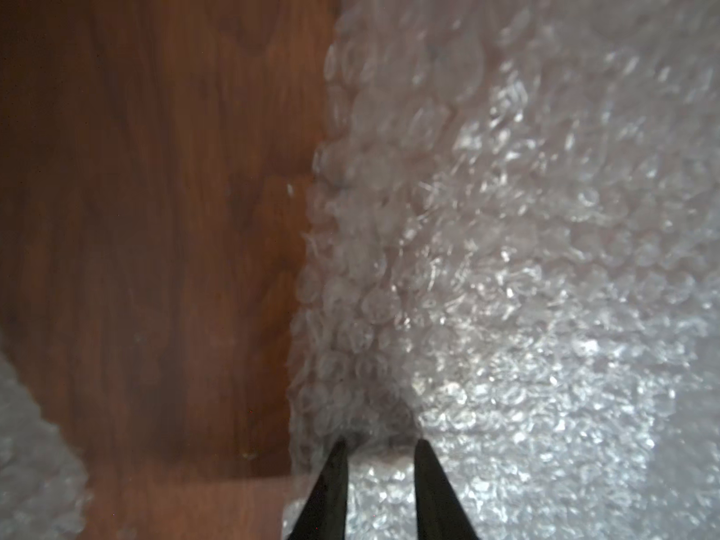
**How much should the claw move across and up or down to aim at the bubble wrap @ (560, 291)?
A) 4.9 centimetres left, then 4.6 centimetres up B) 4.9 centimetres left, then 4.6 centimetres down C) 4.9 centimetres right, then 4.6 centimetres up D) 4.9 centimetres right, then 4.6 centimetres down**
C) 4.9 centimetres right, then 4.6 centimetres up

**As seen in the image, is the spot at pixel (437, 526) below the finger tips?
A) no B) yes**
B) yes

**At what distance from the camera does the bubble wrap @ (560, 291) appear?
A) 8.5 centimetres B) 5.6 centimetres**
A) 8.5 centimetres

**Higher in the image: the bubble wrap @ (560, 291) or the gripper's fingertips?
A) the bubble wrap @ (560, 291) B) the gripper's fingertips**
A) the bubble wrap @ (560, 291)

